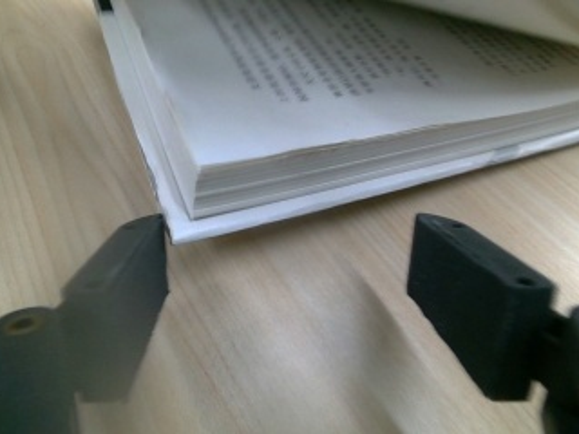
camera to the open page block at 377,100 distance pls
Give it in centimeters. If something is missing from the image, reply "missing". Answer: roughly 13.5 centimeters
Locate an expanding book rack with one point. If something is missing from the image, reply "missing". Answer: missing
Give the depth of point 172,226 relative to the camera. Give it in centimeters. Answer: roughly 10.8 centimeters
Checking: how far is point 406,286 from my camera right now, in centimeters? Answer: roughly 11.9 centimeters
